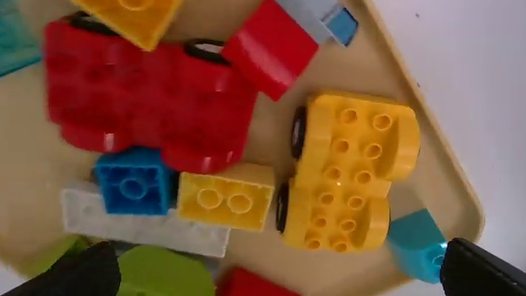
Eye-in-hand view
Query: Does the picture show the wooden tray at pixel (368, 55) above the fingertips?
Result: Yes.
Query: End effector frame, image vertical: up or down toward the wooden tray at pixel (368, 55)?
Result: Up.
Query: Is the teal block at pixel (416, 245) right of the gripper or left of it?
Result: Right.
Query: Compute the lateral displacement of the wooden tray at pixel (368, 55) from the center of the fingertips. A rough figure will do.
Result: 2 inches to the right.
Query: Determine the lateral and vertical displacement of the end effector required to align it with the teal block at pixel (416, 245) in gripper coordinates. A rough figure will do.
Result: 3 inches to the right, 3 inches down.
